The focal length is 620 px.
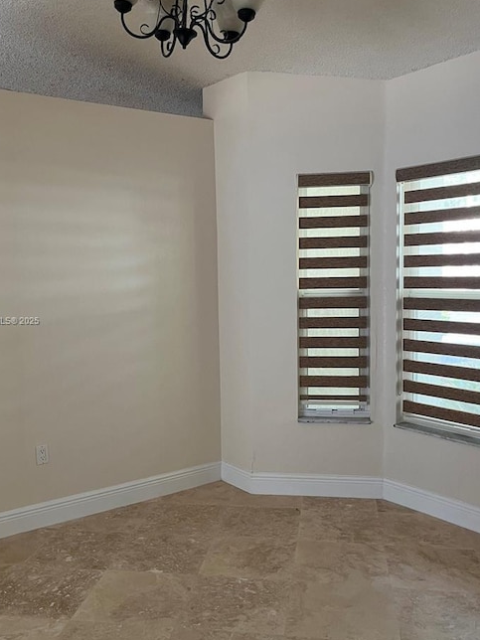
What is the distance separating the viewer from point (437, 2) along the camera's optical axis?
2.93 metres

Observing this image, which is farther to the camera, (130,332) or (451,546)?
(130,332)

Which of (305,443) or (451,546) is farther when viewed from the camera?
(305,443)

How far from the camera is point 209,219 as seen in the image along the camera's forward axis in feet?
14.5

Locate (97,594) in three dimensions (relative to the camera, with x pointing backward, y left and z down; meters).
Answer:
(-2.95, 0.68, 1.32)

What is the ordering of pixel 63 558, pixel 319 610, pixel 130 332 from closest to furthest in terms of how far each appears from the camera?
pixel 319 610, pixel 63 558, pixel 130 332

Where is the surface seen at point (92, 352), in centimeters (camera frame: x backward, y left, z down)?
(-393, 94, 21)

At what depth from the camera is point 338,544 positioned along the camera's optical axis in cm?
346

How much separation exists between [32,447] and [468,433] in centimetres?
261

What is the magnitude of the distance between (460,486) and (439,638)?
1.26 m

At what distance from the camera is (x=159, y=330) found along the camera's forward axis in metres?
4.21

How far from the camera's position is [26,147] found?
11.9 feet

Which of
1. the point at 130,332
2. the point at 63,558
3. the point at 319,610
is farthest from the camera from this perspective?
the point at 130,332

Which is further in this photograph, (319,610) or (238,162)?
(238,162)

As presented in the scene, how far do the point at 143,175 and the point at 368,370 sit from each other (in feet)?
6.47

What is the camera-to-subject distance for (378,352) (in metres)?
4.12

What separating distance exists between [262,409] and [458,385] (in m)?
1.27

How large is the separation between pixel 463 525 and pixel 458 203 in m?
1.90

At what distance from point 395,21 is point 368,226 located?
129 cm

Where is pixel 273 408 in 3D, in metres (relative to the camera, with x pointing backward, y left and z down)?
(-4.22, -0.23, 0.61)

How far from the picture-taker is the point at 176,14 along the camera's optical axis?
2.21 m

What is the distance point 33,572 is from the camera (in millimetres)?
3169

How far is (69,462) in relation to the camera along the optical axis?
12.7 feet
